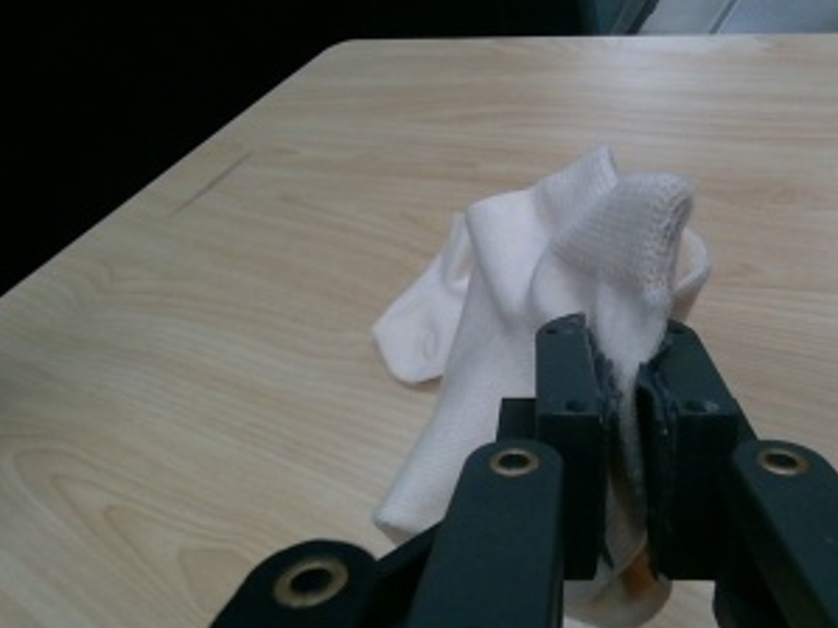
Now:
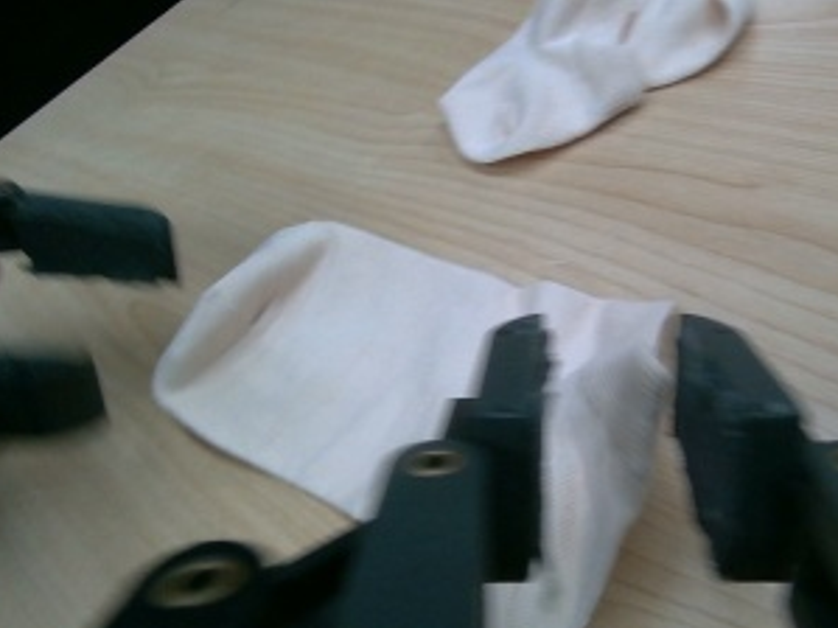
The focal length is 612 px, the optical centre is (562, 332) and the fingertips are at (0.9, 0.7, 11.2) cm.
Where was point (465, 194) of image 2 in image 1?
[397, 408]
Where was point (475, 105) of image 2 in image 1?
[400, 331]
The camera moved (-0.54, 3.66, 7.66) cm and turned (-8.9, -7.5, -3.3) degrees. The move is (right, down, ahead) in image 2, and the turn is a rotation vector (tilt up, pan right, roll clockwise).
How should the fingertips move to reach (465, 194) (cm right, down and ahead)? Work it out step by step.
Same point in image 1: (397, 408)
Lens distortion: small
With the camera's turn undone = (397, 408) rotated by (8.9, 7.5, 3.3) degrees = (480, 305)
Shift in y = 305 - 194 = 111 px
Pixels from centre = 305 - 332 = -27 px
Depth = (focal length · move down - pixels from centre · move ahead) / shift = (612 · 3.66 - (-27) · 7.66) / 111 = (2239.92 - (-206.82)) / 111 = 2446.74 / 111 = 22.0 cm
Right of the camera = (x - centre x) · depth / focal length = (465 - 562) · 22.0 / 612 = -3.5 cm
Down from the camera = (y - centre y) · depth / focal length = (194 - 332) · 22.0 / 612 = -5.0 cm
Offset = (right, down, depth) - fingertips = (-3.5, -5.0, 22.0) - (0.9, 0.7, 11.2) = (-4.4, -5.7, 10.8) cm
Is that point where the fingertips would close? no
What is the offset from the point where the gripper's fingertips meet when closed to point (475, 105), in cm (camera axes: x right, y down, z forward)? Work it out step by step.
Same point in image 1: (400, 331)
Lens distortion: small
With the camera's turn undone = (400, 331) rotated by (8.9, 7.5, 3.3) degrees = (485, 229)
Shift in y = 229 - 105 = 124 px
Pixels from centre = 229 - 332 = -103 px
Depth = (focal length · move down - pixels from centre · move ahead) / shift = (612 · 3.66 - (-103) · 7.66) / 124 = (2239.92 - (-788.98)) / 124 = 3028.9 / 124 = 24.4 cm
Right of the camera = (x - centre x) · depth / focal length = (475 - 562) · 24.4 / 612 = -3.5 cm
Down from the camera = (y - centre y) · depth / focal length = (105 - 332) · 24.4 / 612 = -9.1 cm
Offset = (right, down, depth) - fingertips = (-3.5, -9.1, 24.4) - (0.9, 0.7, 11.2) = (-4.4, -9.8, 13.2) cm
Is that point where the fingertips would close? no
